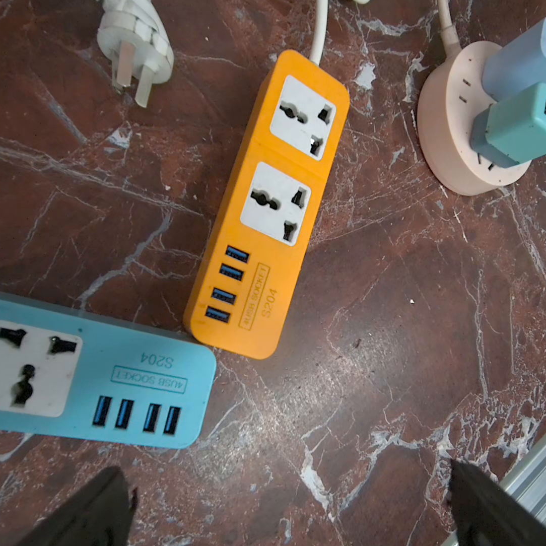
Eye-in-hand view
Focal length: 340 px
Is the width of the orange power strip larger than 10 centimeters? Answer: No
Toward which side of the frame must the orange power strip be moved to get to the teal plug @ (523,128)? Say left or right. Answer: Right
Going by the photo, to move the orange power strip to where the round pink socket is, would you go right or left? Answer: Right
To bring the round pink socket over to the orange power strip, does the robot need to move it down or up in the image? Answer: Down
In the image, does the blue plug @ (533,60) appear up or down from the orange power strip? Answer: Up
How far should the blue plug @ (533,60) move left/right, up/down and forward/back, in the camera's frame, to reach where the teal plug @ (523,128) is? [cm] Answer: Left 1 centimeter; down 4 centimeters; back 1 centimeter
